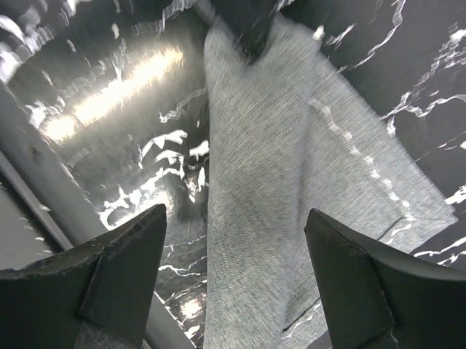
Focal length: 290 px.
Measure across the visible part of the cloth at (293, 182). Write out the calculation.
Actual size ≈ 16.4 cm
Edges: (209, 182), (431, 183)
Size in pixels = √((431 − 209)² + (183 − 182)²) = 222 px
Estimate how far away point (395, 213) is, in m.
0.214
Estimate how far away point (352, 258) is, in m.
0.090
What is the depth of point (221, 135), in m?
0.180
